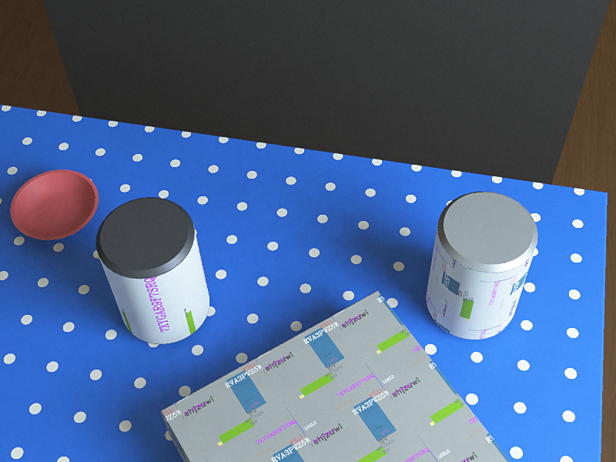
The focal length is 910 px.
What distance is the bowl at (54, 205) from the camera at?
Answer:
About 32.6 in.
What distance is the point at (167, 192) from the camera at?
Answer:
About 33.0 in.
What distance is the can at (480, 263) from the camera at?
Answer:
About 25.8 in.
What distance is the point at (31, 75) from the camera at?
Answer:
About 87.0 in.
